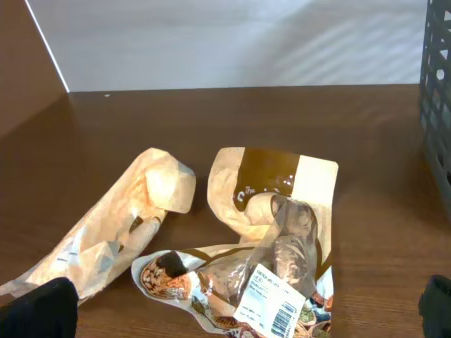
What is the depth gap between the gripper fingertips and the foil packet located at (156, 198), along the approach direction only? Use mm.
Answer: 220 millimeters
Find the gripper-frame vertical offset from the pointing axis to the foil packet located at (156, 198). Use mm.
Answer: 90 millimeters down
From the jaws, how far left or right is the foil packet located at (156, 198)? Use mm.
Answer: 107 millimeters to the left
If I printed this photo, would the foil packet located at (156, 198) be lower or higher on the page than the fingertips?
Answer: higher
